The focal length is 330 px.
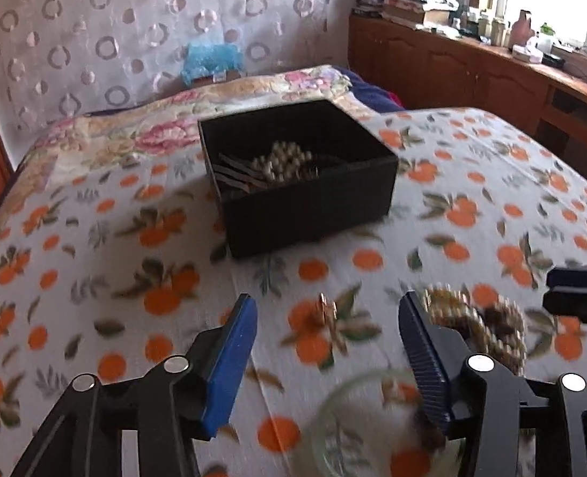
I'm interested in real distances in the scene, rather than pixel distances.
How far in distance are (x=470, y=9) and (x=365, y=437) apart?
2.070 m

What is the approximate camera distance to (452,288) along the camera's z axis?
205mm

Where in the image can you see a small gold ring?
(327, 309)

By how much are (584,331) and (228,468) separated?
0.246 meters

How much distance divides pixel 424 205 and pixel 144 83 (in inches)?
79.64

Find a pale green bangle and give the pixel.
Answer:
[378, 438]

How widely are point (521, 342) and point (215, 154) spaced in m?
0.284

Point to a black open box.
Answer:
(300, 175)

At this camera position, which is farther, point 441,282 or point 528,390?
point 441,282

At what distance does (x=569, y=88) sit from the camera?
81.2 centimetres

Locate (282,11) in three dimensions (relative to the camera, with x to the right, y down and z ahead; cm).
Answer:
(-10.7, -142.6, 173.5)

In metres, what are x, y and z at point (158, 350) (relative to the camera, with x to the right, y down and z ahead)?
(-0.083, 0.068, 0.182)

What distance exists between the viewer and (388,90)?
184.7cm

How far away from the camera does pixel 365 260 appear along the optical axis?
22.8 centimetres

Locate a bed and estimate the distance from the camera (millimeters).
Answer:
[233,94], 1244 millimeters

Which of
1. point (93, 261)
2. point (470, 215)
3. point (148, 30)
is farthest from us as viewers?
point (148, 30)

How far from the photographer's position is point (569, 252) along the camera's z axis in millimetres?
216

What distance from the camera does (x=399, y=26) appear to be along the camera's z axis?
5.051 ft

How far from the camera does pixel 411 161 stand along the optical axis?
1.052 feet

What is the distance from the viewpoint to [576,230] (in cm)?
23.5

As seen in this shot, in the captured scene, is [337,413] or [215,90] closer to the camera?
[337,413]
